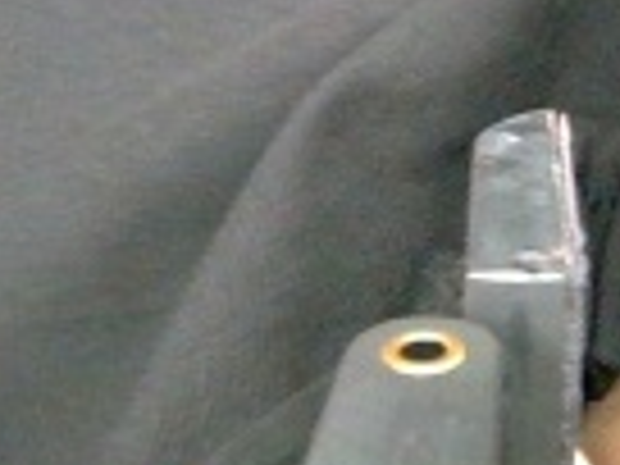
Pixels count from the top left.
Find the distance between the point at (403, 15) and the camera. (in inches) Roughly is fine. 5
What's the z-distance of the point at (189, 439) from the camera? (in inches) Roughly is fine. 4
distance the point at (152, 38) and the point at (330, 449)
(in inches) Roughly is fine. 4
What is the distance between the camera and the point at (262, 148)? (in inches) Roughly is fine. 5
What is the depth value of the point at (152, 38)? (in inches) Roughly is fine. 6
